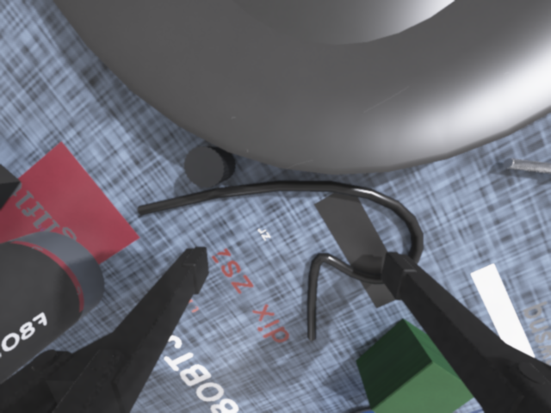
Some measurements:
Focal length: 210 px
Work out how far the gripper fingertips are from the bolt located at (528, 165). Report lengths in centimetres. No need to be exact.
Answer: The bolt located at (528, 165) is 12 cm away.
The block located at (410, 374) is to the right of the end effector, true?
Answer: yes
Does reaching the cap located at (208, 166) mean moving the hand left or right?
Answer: Pretty sure it's left.
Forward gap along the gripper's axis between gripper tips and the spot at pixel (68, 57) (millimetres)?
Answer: 25 mm or so.
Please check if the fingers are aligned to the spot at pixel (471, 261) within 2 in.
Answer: no
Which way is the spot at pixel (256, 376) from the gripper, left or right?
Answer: Left!
